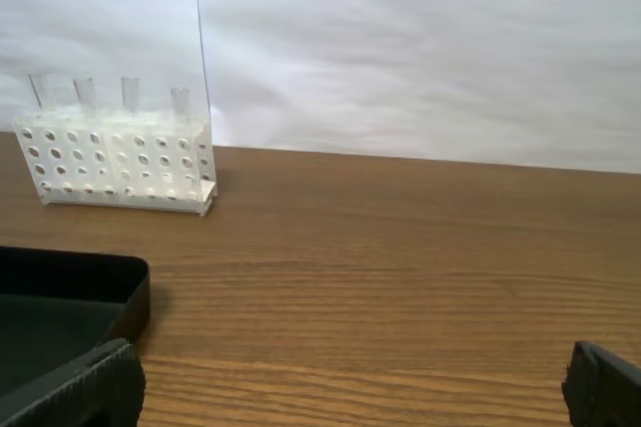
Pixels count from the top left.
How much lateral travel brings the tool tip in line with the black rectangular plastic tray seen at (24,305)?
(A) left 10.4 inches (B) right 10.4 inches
A

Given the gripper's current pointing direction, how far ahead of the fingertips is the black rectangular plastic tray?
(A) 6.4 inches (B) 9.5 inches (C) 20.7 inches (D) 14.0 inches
A

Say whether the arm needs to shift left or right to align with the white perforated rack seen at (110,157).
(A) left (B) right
A

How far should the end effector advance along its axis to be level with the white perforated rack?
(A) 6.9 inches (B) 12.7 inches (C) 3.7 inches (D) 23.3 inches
B

